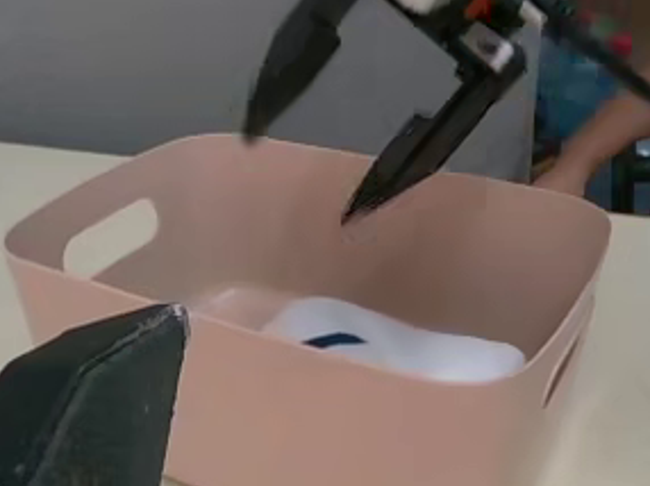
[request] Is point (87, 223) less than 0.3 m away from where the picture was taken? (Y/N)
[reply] N
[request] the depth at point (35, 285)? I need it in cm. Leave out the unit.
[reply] 36.5
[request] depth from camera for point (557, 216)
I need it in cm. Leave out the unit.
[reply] 41.6
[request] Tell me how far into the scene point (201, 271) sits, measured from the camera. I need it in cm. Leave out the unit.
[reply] 51.3
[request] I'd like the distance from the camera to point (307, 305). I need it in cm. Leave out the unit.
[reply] 49.3
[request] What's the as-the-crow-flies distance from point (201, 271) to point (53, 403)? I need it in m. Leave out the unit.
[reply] 0.442
